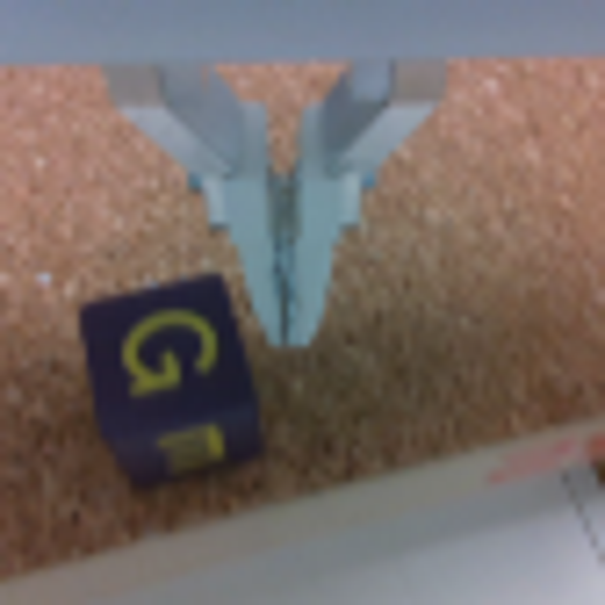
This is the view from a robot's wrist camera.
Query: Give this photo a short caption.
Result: A robot gripper hovers beside a dark purple block marked with a yellow G.
Query: Estimate the distance from the camera to the surface at (320, 356). [cm] Leave out the unit.
Result: 21
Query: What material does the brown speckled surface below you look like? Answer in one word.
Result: Cork
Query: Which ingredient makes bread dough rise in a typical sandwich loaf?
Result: Yeast
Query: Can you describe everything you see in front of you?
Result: My closed grey gripper points down from the top of the view over a speckled brown surface. To its lower left is a dark purple block with a yellow letter G on top and another yellow marking on its side. A pale edge with a reddish mark runs along the bottom, with a whitish area beyond it.
